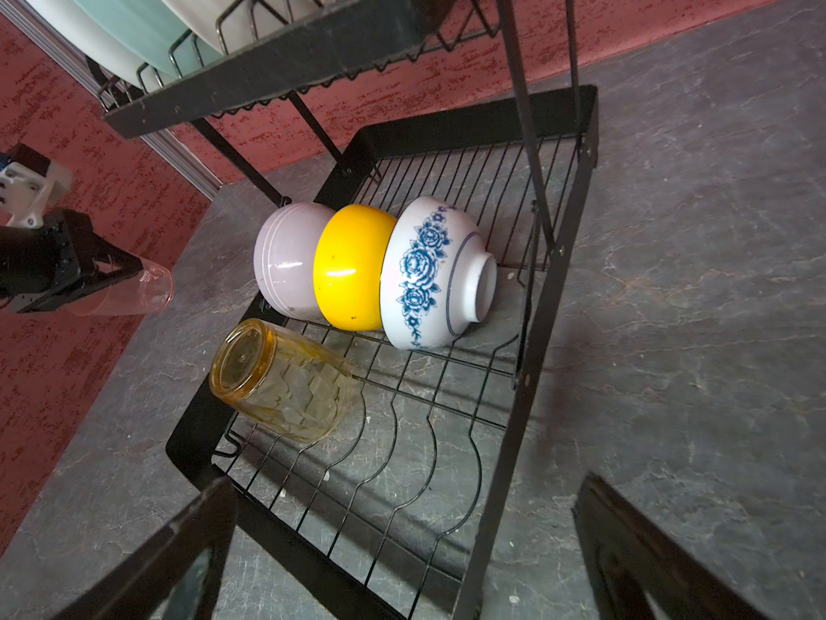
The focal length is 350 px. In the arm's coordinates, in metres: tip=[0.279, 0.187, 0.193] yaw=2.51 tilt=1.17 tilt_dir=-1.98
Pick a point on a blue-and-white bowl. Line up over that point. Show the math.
Blue-and-white bowl: pixel (439, 265)
Where the gripper would land: (529, 543)
Offset right in the image ≈ -0.005 m
Offset up in the image ≈ 0.139 m
Image right, in the arm's axes = (cos(yaw), sin(yaw)) = (cos(2.51), sin(2.51)) = (-0.807, 0.590)
Image up, in the arm's axes = (-sin(yaw), cos(yaw)) = (-0.590, -0.807)
Move = offset right * image right + offset up * image up = -0.005 * (-0.807, 0.590) + 0.139 * (-0.590, -0.807) = (-0.078, -0.115) m
New position = tip + move = (0.279, 0.187) + (-0.078, -0.115) = (0.201, 0.072) m
Length of the move = sqrt((-0.078)^2 + (-0.115)^2) = 0.139 m
Lined up already (within 0.02 m)? 0.139 >= 0.02, so no
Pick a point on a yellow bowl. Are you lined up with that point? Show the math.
Yellow bowl: pixel (356, 233)
Where the gripper would land: (529, 543)
Offset right in the image ≈ -0.069 m
Offset up in the image ≈ 0.192 m
Image right, in the arm's axes = (cos(yaw), sin(yaw)) = (cos(2.51), sin(2.51)) = (-0.807, 0.590)
Image up, in the arm's axes = (-sin(yaw), cos(yaw)) = (-0.590, -0.807)
Move = offset right * image right + offset up * image up = -0.069 * (-0.807, 0.590) + 0.192 * (-0.590, -0.807) = (-0.058, -0.196) m
New position = tip + move = (0.279, 0.187) + (-0.058, -0.196) = (0.221, -0.009) m
Length of the move = sqrt((-0.058)^2 + (-0.196)^2) = 0.204 m
Lined up (within 0.02 m)? 0.204 >= 0.02, so no
